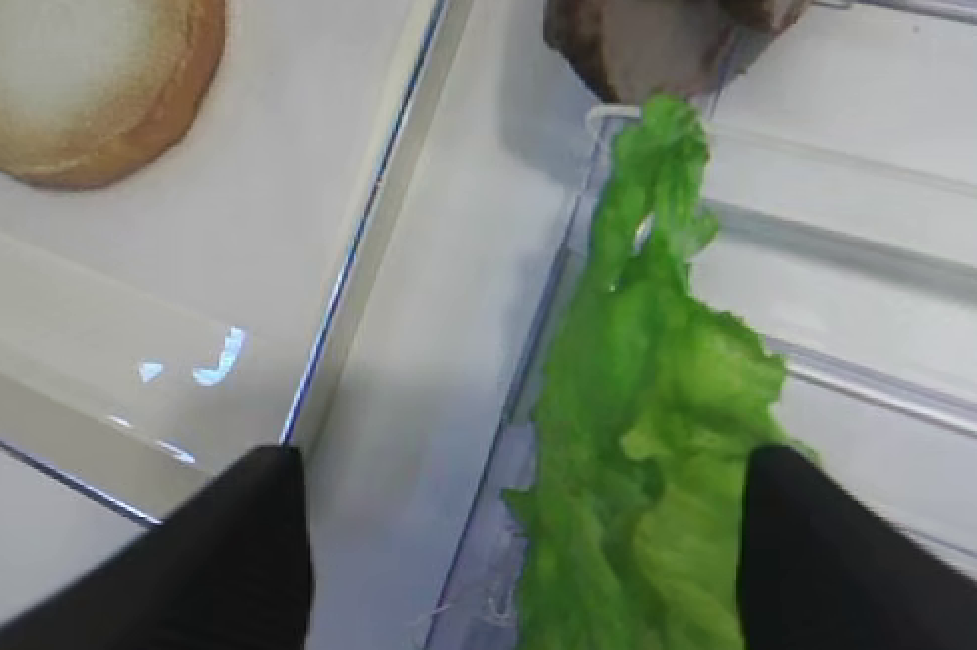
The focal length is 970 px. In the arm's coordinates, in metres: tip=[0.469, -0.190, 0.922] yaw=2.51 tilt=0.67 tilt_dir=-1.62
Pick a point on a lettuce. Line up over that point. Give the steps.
Lettuce: at (659, 448)
Spot straight below the gripper: (626, 541)
Offset right in the picture ≈ 0.009 m
Offset up in the picture ≈ 0.014 m
Picture right, in the arm's axes = (cos(yaw), sin(yaw)) = (cos(2.51), sin(2.51)) = (-0.807, 0.590)
Picture up, in the arm's axes = (-sin(yaw), cos(yaw)) = (-0.590, -0.807)
Move = offset right · picture right + offset up · picture up = 0.009 · (-0.807, 0.590) + 0.014 · (-0.590, -0.807) = (-0.016, -0.006) m
Target = tip + move = (0.469, -0.190) + (-0.016, -0.006) = (0.453, -0.196) m
Distance to move = √((-0.016)² + (-0.006)²) = 0.017 m
Lined up before the move (within 0.02 m)? 0.017 < 0.02, so yes
